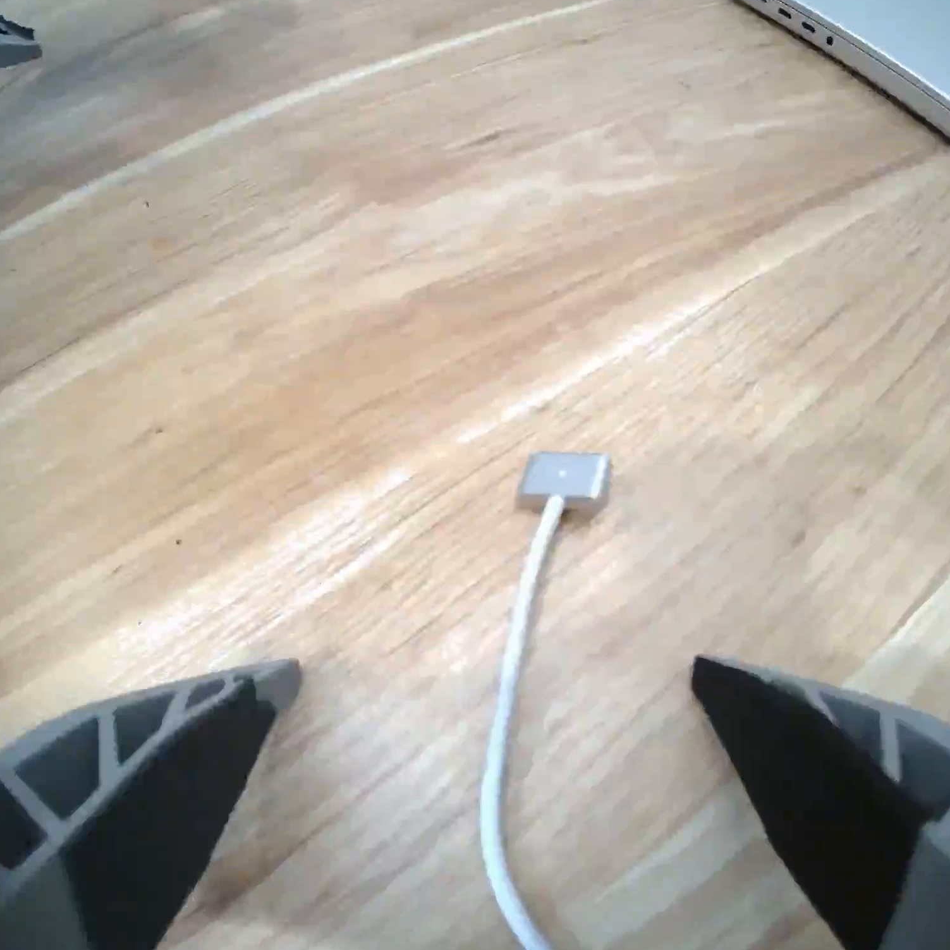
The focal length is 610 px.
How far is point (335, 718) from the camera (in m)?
0.117
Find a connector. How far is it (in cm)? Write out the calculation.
Pixel: (577, 475)
Edge pixels: (520, 480), (610, 483)
Apparent size = sqrt((610 - 520)**2 + (483 - 480)**2) = 90 px
Real size ~ 1.9 cm
Distance = focal length * real size / apparent size = 610 * 1.9 / 90 = 12.9 cm
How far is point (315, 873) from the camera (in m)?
0.104
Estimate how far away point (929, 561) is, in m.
0.128
